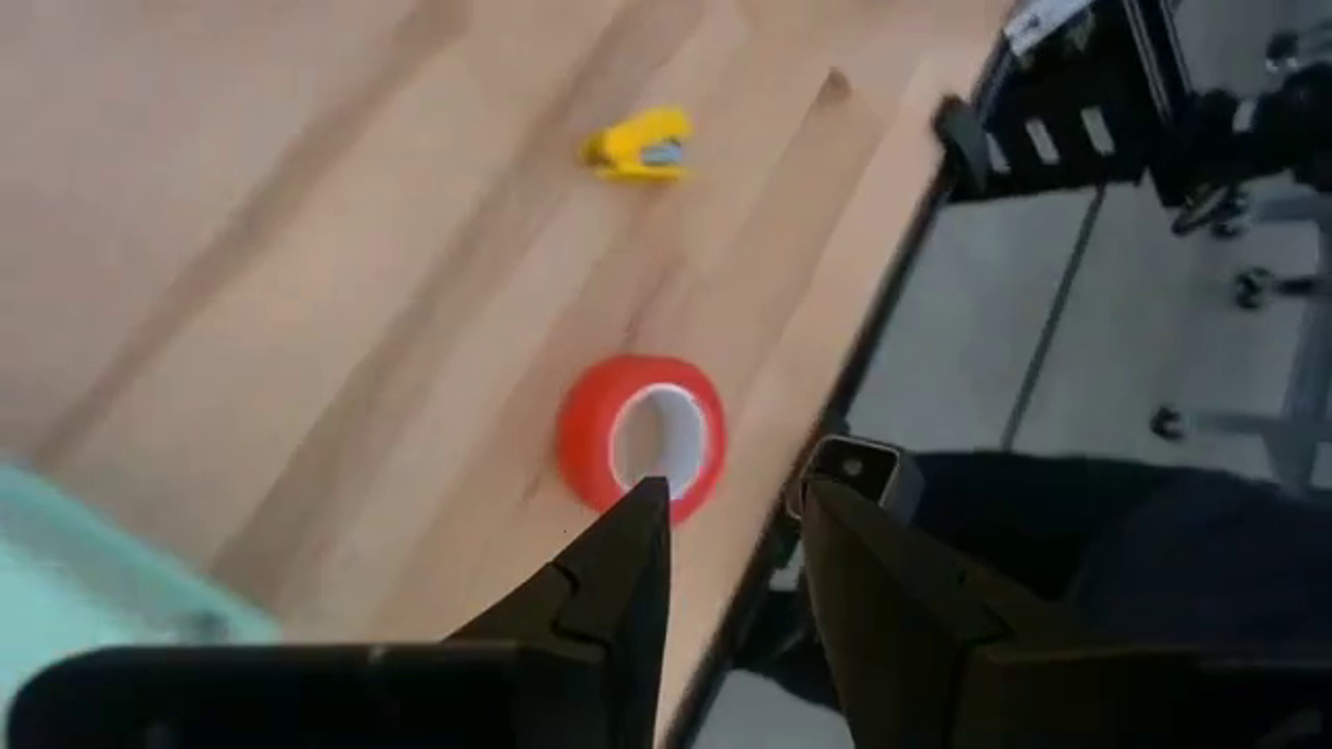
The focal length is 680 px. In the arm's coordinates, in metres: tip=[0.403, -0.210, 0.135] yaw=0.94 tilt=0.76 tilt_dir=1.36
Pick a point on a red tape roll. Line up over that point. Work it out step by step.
Red tape roll: pixel (627, 381)
Going straight down, the gripper lands at: (422, 423)
Offset right in the picture ≈ 0.063 m
Offset up in the picture ≈ 0.012 m
Picture right, in the arm's axes = (cos(yaw), sin(yaw)) = (cos(0.94), sin(0.94)) = (0.590, 0.808)
Picture up, in the arm's axes = (-sin(yaw), cos(yaw)) = (-0.808, 0.590)
Move = offset right × picture right + offset up × picture up = 0.063 × (0.590, 0.808) + 0.012 × (-0.808, 0.590) = (0.027, 0.058) m
New position = tip + move = (0.403, -0.210) + (0.027, 0.058) = (0.430, -0.152) m
Distance to move = √(0.027² + 0.058²) = 0.064 m
Lined up before the move (within 0.02 m)? 0.064 ≥ 0.02, so no
